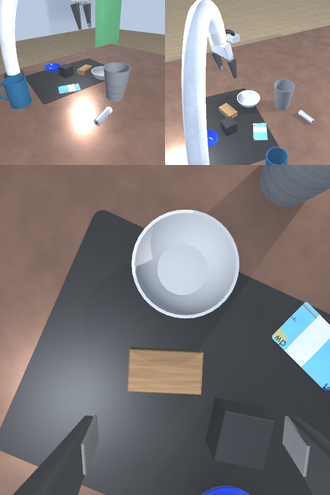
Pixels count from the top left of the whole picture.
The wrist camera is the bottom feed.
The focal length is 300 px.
camera depth of the surface at (185, 389) ... 30.0 cm.
line length the block @ (165, 370) to the bowl @ (185, 263) ... 11.3 cm.
the card @ (315, 346) distance to camera ... 32.5 cm.
Euclidean the surface at (105, 428)–the surface at (286, 215) ... 30.0 cm.
distance from camera to the block @ (165, 370) ... 29.8 cm.
distance between the card @ (315, 346) and the surface at (213, 397) ... 12.3 cm.
depth to the bowl @ (185, 263) ... 31.4 cm.
the surface at (150, 248) z distance from camera ... 30.2 cm.
